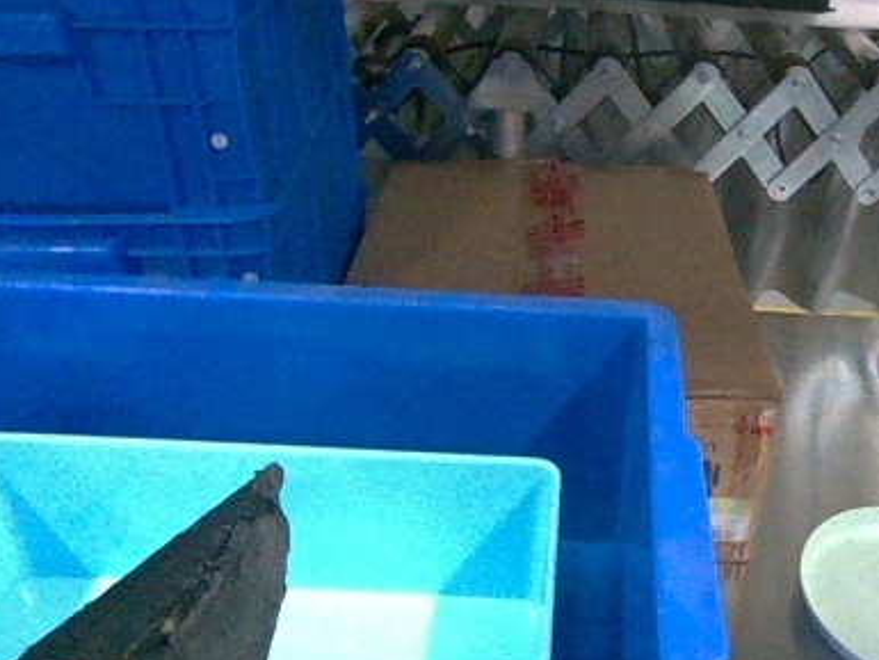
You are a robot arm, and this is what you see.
The forward distance from the fingertips along the approach axis to the crate at (569, 384) is 0.36 m.
The arm's lateral step to align the jaws with the crate at (569, 384) is 0.02 m left.
